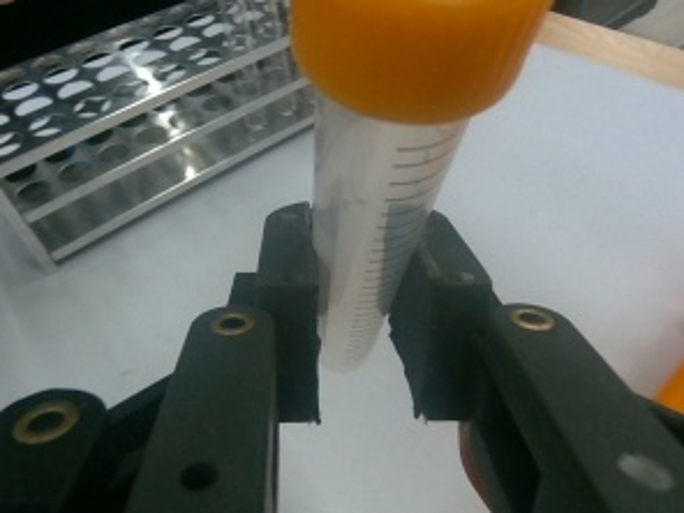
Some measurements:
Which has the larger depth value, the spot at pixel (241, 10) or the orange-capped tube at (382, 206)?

In this photo, of the spot at pixel (241, 10) and the orange-capped tube at (382, 206), the more distant one is the spot at pixel (241, 10).

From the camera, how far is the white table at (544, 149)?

From the lens, the white table at (544, 149) is about 0.323 m away.

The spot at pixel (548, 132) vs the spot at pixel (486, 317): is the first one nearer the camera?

No.

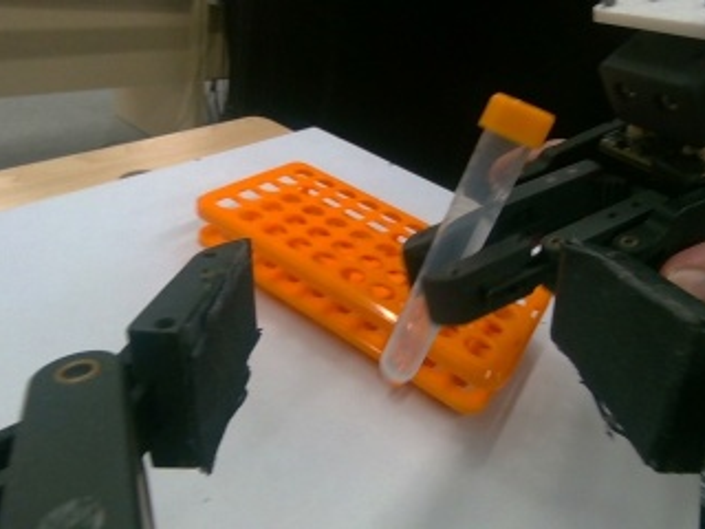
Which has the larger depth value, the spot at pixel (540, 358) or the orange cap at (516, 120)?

In this photo, of the spot at pixel (540, 358) and the orange cap at (516, 120), the more distant one is the spot at pixel (540, 358).

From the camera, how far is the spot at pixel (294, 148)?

From the lens, the spot at pixel (294, 148) is about 0.572 m away.

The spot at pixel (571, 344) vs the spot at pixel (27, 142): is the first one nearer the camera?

Yes.

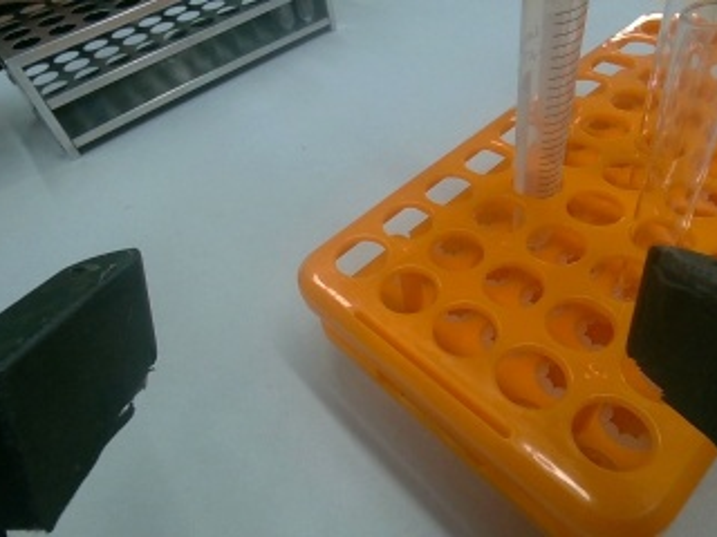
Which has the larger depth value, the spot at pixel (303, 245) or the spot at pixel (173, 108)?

In this photo, of the spot at pixel (303, 245) and the spot at pixel (173, 108), the more distant one is the spot at pixel (173, 108).

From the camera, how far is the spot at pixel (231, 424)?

From the lens, the spot at pixel (231, 424) is about 0.186 m away.

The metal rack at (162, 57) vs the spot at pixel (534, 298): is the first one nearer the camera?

No.

